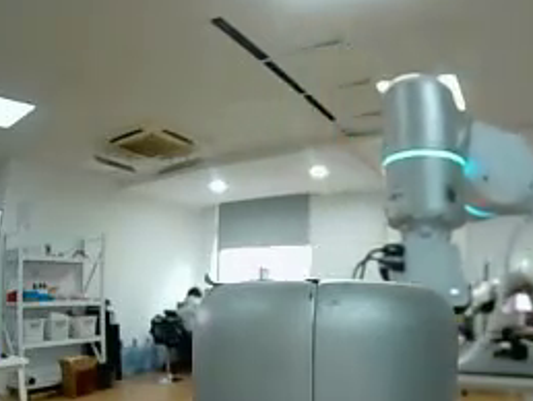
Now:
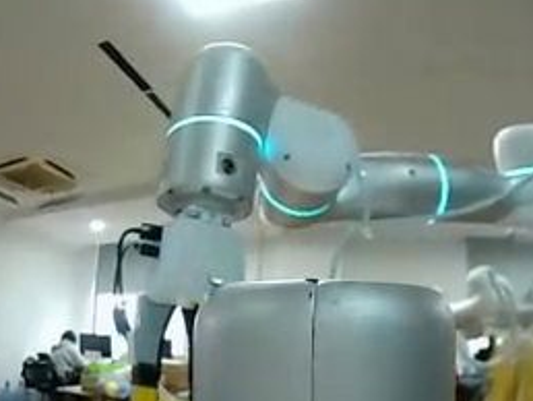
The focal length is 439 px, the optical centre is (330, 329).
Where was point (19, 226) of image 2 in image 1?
[138, 191]
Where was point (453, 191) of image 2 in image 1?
out of view
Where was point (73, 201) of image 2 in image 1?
[192, 165]
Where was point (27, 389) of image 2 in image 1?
[156, 345]
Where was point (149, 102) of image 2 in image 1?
[268, 70]
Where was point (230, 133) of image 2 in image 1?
[446, 165]
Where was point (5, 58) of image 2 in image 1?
[113, 41]
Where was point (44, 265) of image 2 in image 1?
[167, 227]
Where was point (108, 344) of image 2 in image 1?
hidden
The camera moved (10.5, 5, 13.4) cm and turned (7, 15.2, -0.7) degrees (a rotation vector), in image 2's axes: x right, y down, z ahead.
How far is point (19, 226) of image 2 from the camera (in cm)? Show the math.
In image 1: (138, 191)
Lens distortion: too large to triangulate
Depth by eye ≈ 428.8 cm
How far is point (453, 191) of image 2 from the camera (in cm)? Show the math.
In image 1: out of view, so can't triangulate
Depth by eye ≈ 56.2 cm
